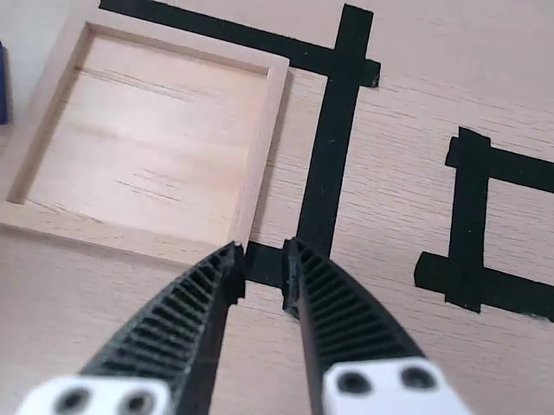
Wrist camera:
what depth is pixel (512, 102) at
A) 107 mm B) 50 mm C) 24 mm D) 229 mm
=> D
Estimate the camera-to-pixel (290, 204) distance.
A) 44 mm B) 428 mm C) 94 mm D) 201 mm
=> D
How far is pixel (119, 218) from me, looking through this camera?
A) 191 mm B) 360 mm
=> A
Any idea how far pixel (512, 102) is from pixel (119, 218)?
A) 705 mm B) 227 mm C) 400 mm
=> B
